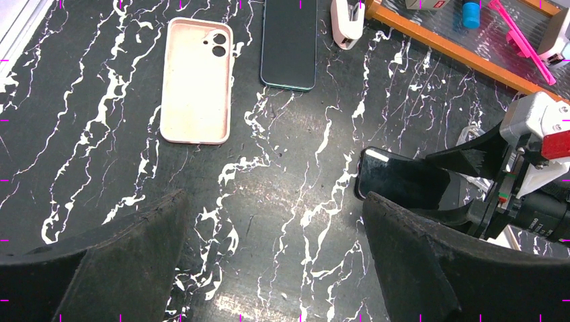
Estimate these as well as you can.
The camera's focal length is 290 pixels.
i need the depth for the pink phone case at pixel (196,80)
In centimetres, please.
About 34.1 centimeters.

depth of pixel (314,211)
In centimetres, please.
That's 34.8 centimeters.

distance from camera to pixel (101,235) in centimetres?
Pixel (101,235) sits about 8.8 centimeters away.

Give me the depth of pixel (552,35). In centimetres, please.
It's roughly 46.1 centimeters from the lens.

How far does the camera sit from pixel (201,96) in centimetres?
The depth is 33.9 centimeters.

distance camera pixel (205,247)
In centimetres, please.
It's about 31.3 centimeters away.

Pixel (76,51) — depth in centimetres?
Looks like 31.8 centimeters.

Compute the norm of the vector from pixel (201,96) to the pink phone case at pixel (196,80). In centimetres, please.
Approximately 2.0 centimeters.

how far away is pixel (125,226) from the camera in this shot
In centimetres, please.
Around 9.5 centimeters.

